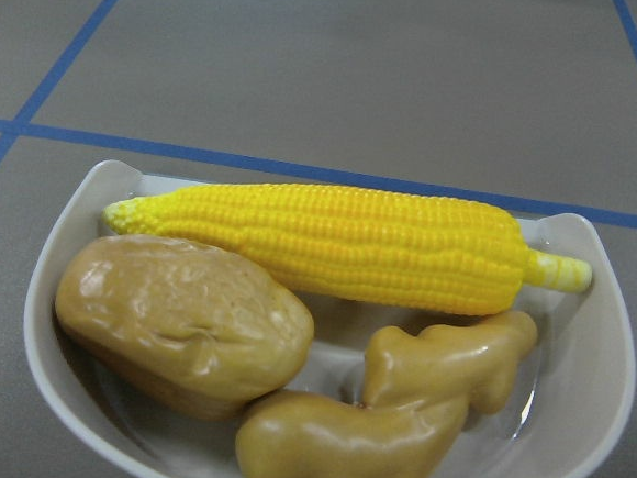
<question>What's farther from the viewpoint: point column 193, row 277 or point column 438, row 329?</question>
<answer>point column 438, row 329</answer>
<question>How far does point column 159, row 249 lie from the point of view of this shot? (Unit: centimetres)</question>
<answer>18.1</answer>
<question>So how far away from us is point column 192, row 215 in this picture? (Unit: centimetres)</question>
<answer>20.1</answer>
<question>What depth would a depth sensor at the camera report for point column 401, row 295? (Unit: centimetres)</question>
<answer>20.3</answer>
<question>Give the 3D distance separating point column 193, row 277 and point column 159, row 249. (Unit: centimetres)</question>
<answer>1.8</answer>
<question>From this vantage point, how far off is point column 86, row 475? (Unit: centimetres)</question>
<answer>19.0</answer>
